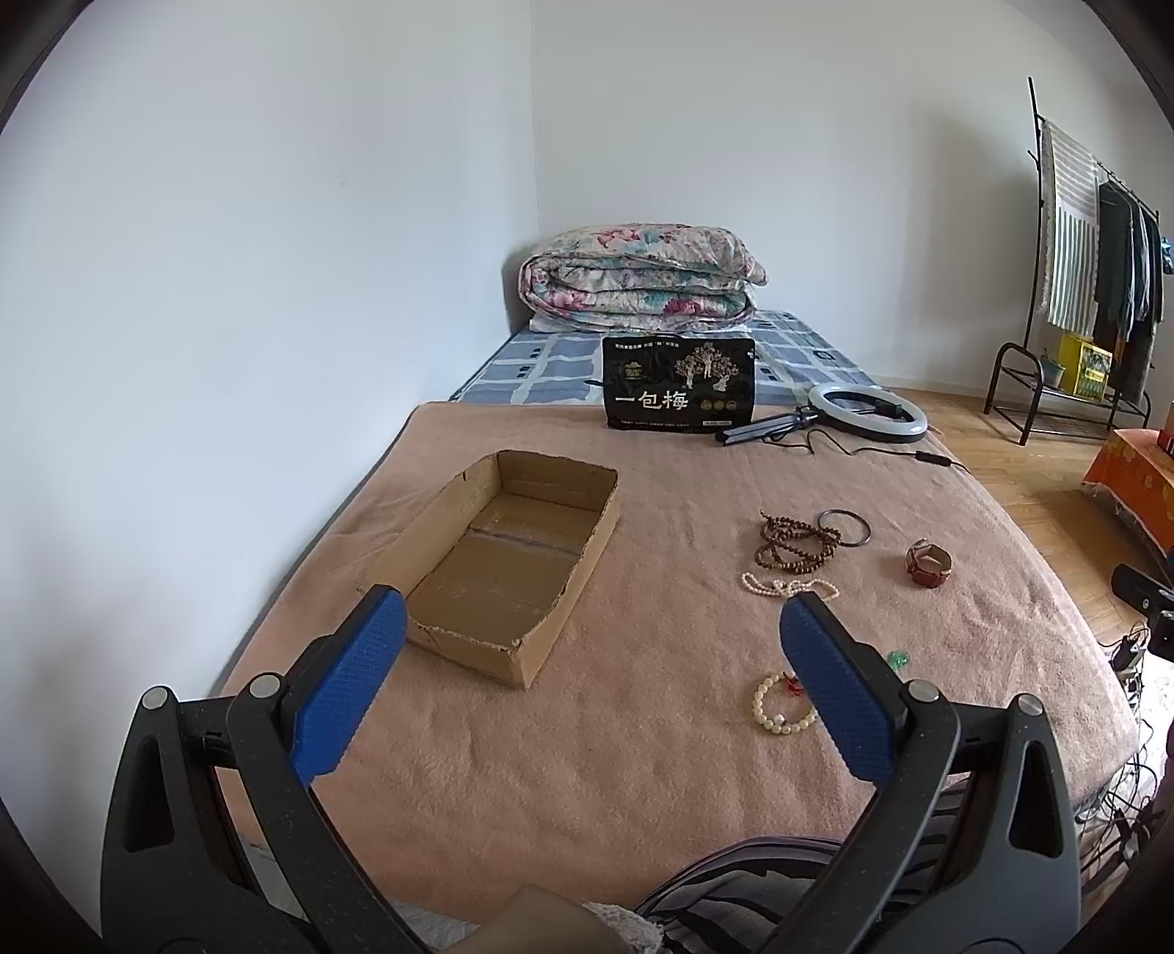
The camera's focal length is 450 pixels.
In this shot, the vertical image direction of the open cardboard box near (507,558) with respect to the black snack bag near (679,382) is down.
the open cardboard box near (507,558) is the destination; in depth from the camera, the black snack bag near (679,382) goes closer
